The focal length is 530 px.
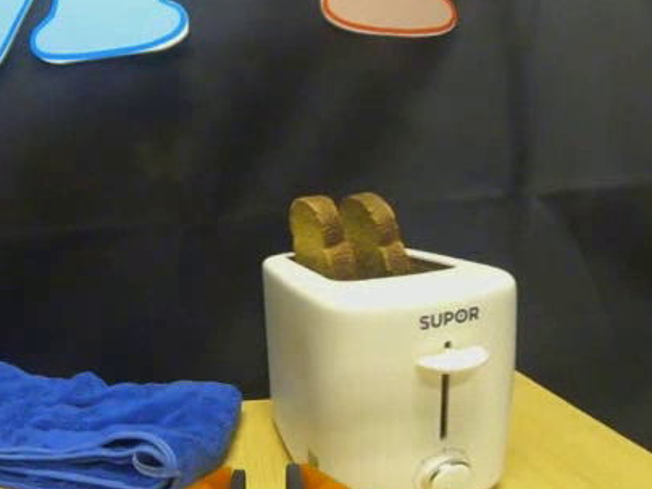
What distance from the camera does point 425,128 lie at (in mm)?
523

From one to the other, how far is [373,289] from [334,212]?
0.088 metres

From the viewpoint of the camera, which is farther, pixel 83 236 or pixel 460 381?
pixel 83 236

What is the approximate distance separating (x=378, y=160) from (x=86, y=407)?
0.382 meters

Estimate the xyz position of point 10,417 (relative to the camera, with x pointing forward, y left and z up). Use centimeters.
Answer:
(35.1, 25.8, -16.6)

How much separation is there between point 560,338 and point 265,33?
486mm

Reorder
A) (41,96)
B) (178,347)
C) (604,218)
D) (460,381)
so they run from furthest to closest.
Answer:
1. (604,218)
2. (178,347)
3. (41,96)
4. (460,381)

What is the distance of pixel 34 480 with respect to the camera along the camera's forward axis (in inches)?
11.53

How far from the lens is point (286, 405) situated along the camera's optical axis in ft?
1.203

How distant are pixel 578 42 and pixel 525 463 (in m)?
0.502

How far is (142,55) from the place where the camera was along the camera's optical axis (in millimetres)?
421

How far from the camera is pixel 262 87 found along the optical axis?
1.529 feet

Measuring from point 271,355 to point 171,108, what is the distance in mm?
262

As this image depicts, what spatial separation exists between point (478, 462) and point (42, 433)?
316 millimetres

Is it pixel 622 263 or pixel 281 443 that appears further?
pixel 622 263

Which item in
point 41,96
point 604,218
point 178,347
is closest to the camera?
point 41,96

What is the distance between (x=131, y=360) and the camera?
46.3 centimetres

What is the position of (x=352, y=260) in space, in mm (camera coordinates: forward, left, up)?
(335, -18, -12)

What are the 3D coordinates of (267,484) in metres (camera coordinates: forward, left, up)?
(0.333, 0.037, -0.195)

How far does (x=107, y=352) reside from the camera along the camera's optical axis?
17.95 inches

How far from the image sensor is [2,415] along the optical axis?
1.157 feet

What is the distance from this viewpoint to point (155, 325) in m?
0.465
